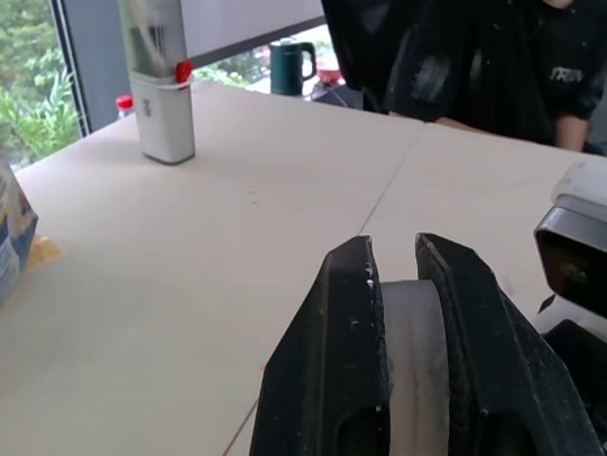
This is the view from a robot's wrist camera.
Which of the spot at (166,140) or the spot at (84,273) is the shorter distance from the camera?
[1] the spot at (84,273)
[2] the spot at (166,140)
[1]
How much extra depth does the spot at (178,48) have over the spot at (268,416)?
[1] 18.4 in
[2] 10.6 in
[1]
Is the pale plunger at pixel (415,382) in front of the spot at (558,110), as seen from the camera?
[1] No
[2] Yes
[2]
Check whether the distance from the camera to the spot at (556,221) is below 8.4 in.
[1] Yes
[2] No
[1]
